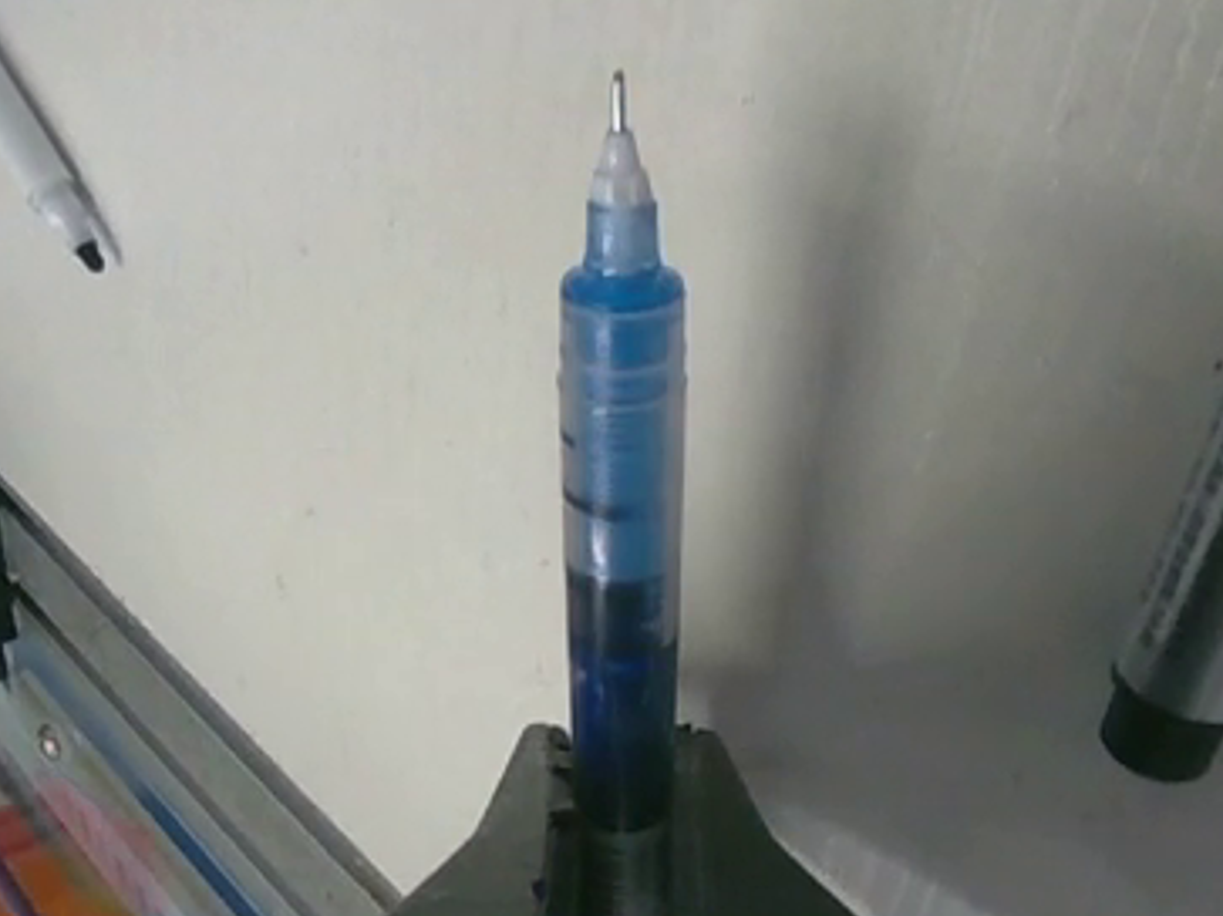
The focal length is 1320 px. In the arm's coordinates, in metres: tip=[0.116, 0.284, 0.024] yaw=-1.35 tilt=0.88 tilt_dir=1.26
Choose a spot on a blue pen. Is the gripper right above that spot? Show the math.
Blue pen: at (614, 456)
Spot straight below the gripper: (681, 727)
Gap right in the picture ≈ 0.022 m (measured parallel to the ground, though from here the point appears left of the landing spot)
Gap up in the picture ≈ 0.048 m
Picture right, in the arm's axes = (cos(yaw), sin(yaw)) = (cos(-1.35), sin(-1.35)) = (0.219, -0.976)
Picture up, in the arm's axes = (-sin(yaw), cos(yaw)) = (0.976, 0.219)
Move = gap right × picture right + gap up × picture up = 0.022 × (0.219, -0.976) + 0.048 × (0.976, 0.219) = (0.052, -0.011) m
Goal = tip + move = (0.116, 0.284) + (0.052, -0.011) = (0.168, 0.273) m
Distance to move = √(0.052² + (-0.011)²) = 0.053 m
Lined up (within 0.02 m)? 0.053 ≥ 0.02, so no
